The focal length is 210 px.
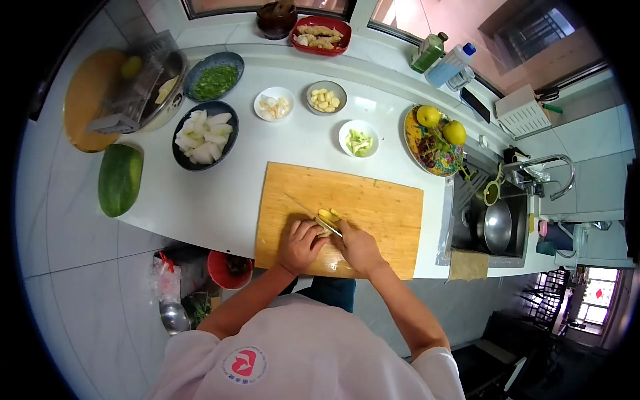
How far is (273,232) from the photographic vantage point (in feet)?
1.63

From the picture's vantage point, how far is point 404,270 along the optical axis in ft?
1.80

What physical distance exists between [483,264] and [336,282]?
2.041ft

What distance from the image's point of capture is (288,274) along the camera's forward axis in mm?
449

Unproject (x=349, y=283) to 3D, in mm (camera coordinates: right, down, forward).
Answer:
(84, 300, 794)

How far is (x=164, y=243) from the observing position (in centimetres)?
90.0

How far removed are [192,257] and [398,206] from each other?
1076mm

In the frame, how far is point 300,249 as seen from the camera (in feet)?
1.44

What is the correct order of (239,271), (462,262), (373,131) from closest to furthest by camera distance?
(373,131)
(462,262)
(239,271)

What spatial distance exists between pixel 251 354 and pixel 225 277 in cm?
124.1

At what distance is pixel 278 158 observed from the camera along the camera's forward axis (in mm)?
528

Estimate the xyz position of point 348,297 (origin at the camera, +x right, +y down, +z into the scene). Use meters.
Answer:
(0.068, 0.319, 0.693)

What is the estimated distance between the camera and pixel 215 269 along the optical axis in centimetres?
109.7

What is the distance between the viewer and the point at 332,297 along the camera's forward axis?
634mm

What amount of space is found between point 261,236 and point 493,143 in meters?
1.01

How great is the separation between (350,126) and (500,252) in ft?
3.20

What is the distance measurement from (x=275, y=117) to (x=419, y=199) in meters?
0.48

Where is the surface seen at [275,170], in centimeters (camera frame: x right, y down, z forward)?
(-13.6, -9.9, 50.3)

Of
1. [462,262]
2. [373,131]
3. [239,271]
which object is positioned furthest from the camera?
[239,271]

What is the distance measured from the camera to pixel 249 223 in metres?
0.50

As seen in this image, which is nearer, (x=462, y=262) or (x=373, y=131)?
(x=373, y=131)
